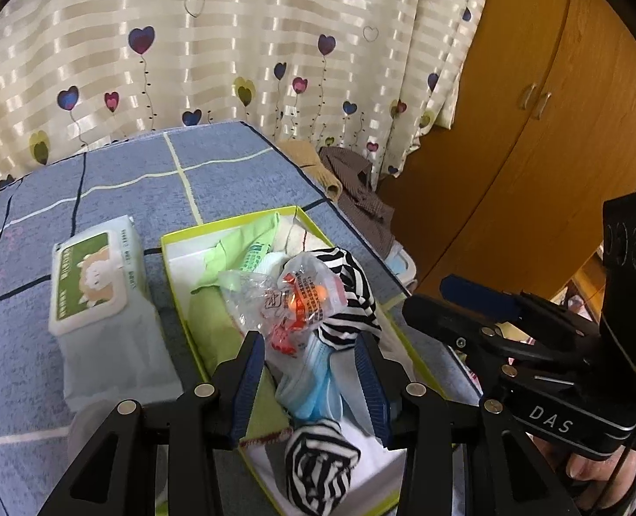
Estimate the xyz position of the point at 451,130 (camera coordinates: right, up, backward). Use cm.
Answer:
(45.6, 43.5, -76.0)

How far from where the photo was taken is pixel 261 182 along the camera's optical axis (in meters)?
0.36

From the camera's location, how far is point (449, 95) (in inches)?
27.34

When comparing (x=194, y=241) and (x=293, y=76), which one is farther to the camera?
(x=293, y=76)

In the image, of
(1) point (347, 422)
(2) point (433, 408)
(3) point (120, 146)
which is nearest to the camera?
(2) point (433, 408)

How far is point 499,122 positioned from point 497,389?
0.88 m

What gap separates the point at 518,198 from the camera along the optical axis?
2.132 ft

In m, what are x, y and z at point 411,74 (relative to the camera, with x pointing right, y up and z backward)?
(0.288, 0.558, -0.641)

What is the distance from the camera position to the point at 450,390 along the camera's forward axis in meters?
0.22

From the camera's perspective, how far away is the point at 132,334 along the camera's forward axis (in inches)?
5.12

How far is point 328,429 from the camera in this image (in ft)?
0.47

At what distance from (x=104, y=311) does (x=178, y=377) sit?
64 millimetres

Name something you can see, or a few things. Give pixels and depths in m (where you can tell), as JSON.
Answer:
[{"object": "wooden wardrobe", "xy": [527, 109]}, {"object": "rolled striped sock", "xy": [318, 466], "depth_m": 0.127}, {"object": "lime-rimmed white box", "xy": [187, 283]}]

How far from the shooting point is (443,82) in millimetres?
648

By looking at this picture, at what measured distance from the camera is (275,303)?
0.520 ft

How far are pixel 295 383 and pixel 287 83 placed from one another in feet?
2.19

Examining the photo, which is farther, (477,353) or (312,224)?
(312,224)

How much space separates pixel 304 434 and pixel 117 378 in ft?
0.40
